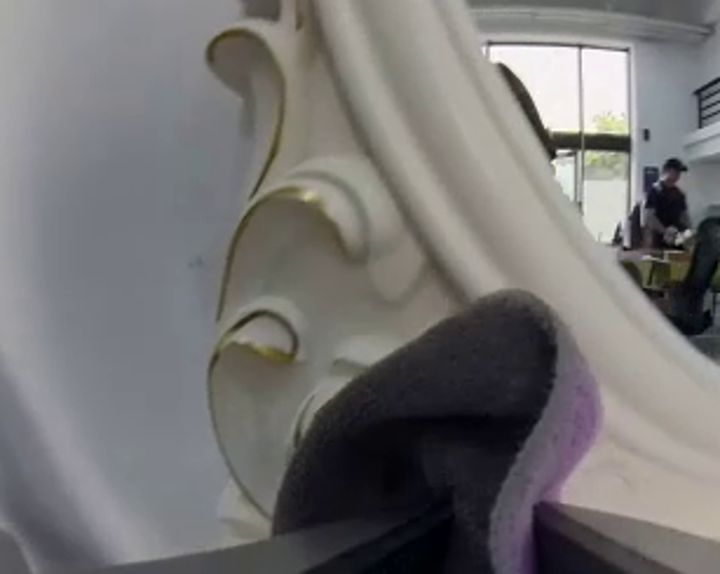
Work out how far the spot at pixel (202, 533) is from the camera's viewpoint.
~11 inches
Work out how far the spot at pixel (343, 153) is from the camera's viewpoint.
~5 inches
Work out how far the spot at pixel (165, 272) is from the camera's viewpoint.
~9 inches
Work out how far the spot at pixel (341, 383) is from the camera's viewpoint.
~6 inches
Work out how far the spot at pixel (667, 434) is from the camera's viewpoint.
~4 inches
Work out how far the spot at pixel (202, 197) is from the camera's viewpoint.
~8 inches
